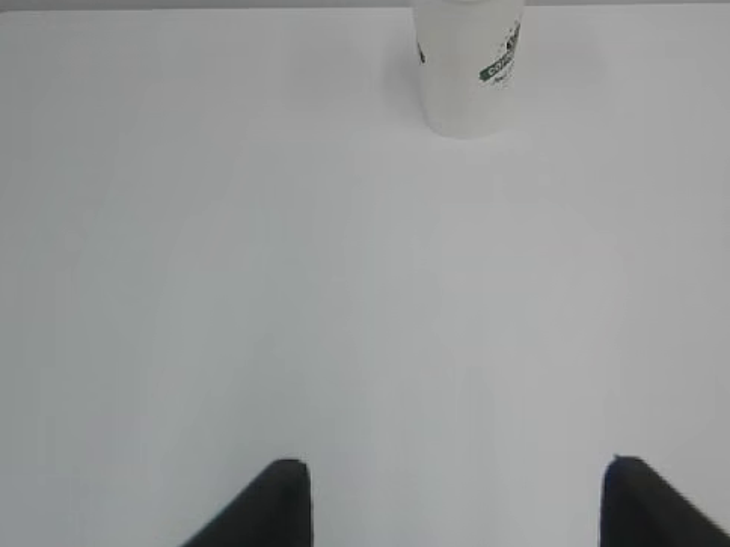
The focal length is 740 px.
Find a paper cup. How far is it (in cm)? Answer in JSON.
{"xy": [466, 20], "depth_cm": 43.6}
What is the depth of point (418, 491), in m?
0.37
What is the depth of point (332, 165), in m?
0.51
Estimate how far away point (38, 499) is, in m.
0.37
